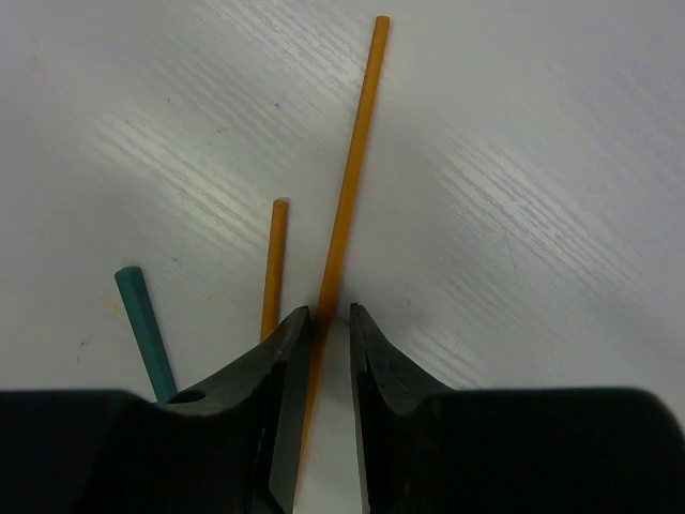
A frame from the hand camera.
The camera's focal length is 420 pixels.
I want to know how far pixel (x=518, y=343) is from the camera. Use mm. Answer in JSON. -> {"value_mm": 146}
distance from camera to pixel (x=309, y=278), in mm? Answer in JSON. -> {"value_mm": 142}
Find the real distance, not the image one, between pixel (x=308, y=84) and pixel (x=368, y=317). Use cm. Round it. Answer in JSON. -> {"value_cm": 7}
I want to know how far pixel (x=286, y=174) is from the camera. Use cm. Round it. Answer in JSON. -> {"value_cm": 13}
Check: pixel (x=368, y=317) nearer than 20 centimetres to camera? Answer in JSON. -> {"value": true}
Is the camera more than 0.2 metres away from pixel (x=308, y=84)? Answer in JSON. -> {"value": false}
